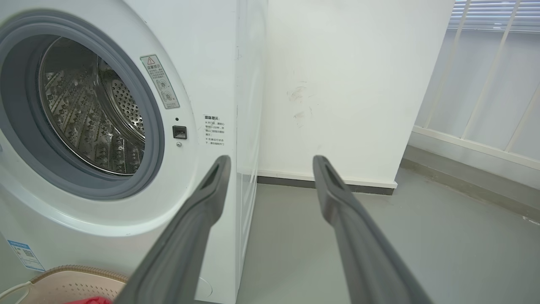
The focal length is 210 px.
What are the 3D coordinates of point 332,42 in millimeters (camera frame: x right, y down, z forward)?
(248, -422, 816)

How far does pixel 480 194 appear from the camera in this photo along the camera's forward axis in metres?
1.079

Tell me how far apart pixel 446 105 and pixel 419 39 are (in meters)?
0.755

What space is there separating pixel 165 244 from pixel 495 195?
1.568 m

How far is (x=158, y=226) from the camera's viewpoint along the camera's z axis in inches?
16.48

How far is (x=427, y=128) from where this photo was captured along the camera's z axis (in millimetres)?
1395

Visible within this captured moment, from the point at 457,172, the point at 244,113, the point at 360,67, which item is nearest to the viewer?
the point at 244,113

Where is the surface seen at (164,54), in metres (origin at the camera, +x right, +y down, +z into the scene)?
(-0.152, -0.138, 0.298)

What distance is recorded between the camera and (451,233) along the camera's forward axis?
0.837 metres

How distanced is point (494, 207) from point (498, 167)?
0.359 metres

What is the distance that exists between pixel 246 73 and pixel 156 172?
251 mm

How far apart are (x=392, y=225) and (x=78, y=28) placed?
43.59 inches

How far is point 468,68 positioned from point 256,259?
155.3 cm

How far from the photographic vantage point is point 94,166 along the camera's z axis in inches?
19.76

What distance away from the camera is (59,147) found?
1.544 feet

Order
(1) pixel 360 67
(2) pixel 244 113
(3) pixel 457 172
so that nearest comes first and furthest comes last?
(2) pixel 244 113 → (1) pixel 360 67 → (3) pixel 457 172

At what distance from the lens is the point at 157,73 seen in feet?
1.030

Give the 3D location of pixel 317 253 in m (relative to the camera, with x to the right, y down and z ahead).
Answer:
(0.167, 0.363, 0.726)

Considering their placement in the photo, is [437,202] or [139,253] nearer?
[139,253]

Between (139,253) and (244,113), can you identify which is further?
(139,253)

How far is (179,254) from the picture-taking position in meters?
0.063

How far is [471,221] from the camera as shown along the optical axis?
2.990ft

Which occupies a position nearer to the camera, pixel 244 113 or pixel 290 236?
pixel 244 113
